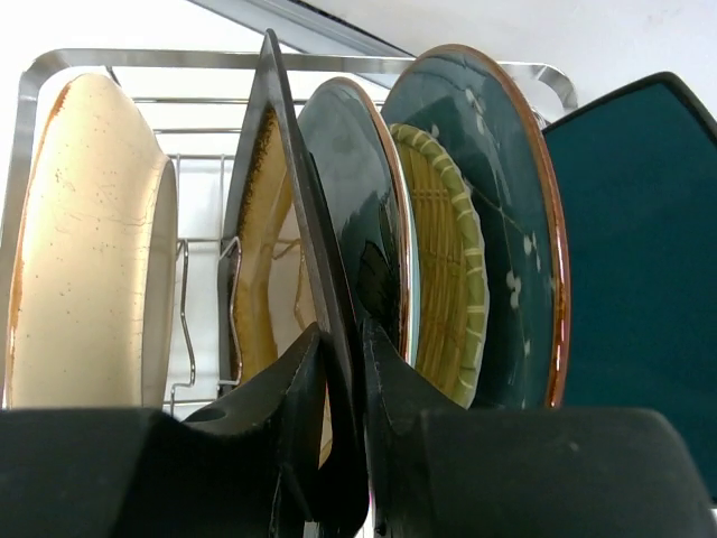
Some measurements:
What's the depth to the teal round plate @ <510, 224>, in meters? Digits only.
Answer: 0.139
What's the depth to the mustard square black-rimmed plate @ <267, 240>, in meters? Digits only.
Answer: 0.220
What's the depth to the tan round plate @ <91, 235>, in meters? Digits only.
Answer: 0.132
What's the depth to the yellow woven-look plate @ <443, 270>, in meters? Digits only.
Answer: 0.172
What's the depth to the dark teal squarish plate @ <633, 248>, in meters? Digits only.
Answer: 0.194
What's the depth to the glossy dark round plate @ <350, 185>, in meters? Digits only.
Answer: 0.169
